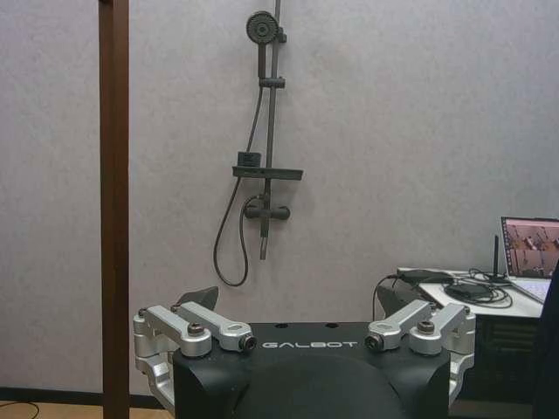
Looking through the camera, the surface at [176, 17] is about 1.44 meters away.
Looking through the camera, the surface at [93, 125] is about 1.49 meters away.
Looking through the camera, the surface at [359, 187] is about 1.50 meters away.
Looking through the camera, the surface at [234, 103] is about 1.47 meters away.
